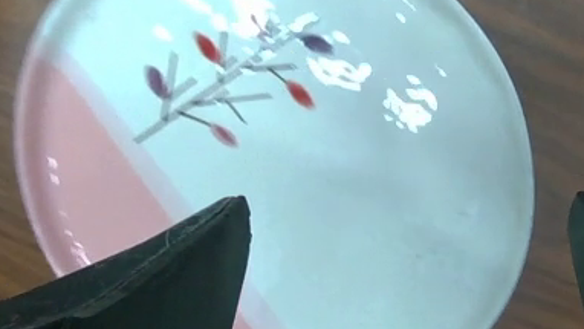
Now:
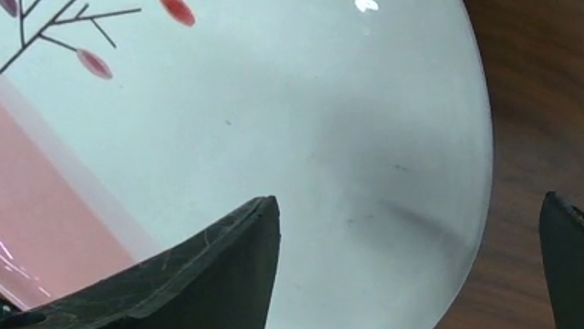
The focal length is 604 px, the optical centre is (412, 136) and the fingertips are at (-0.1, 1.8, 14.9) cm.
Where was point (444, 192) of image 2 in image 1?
[494, 230]
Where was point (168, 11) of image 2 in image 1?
[294, 98]
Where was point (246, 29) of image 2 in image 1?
[355, 113]
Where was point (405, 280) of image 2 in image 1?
[455, 307]
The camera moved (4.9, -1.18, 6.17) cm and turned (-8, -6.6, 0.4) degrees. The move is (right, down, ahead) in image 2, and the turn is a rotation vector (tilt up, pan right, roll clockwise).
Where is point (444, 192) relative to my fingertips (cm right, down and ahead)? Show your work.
Match in image 1: (494, 230)
Lens distortion: small
With the camera's turn undone = (494, 230) rotated by (8, 6.6, -0.4) degrees = (565, 145)
Disparity in x = 565 - 444 = 121 px
Pixels from centre = 565 - 412 = 153 px
Depth = (focal length * move right - pixels from centre * move ahead) / disparity = (604 * 4.9 - 153 * 6.17) / 121 = (2959.6 - 944.01) / 121 = 2015.59 / 121 = 16.7 cm
Right of the camera = (x - centre x) * depth / focal length = (444 - 412) * 16.7 / 604 = 0.9 cm
Down from the camera = (y - centre y) * depth / focal length = (192 - 136) * 16.7 / 604 = 1.5 cm
Offset = (right, down, depth) - fingertips = (0.9, 1.5, 16.7) - (-0.1, 1.8, 14.9) = (1.0, -0.3, 1.8) cm
Between the fingers? maybe
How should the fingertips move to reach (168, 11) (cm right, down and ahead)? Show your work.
Match in image 1: (294, 98)
Lens distortion: small
With the camera's turn undone = (294, 98) rotated by (8, 6.6, -0.4) degrees = (363, 14)
Disparity in x = 363 - 168 = 195 px
Pixels from centre = 363 - 412 = -49 px
Depth = (focal length * move right - pixels from centre * move ahead) / disparity = (604 * 4.9 - (-49) * 6.17) / 195 = (2959.6 - (-302.33)) / 195 = 3261.93 / 195 = 16.7 cm
Right of the camera = (x - centre x) * depth / focal length = (168 - 412) * 16.7 / 604 = -6.7 cm
Down from the camera = (y - centre y) * depth / focal length = (11 - 136) * 16.7 / 604 = -3.5 cm
Offset = (right, down, depth) - fingertips = (-6.7, -3.5, 16.7) - (-0.1, 1.8, 14.9) = (-6.6, -5.3, 1.8) cm
Between the fingers? no
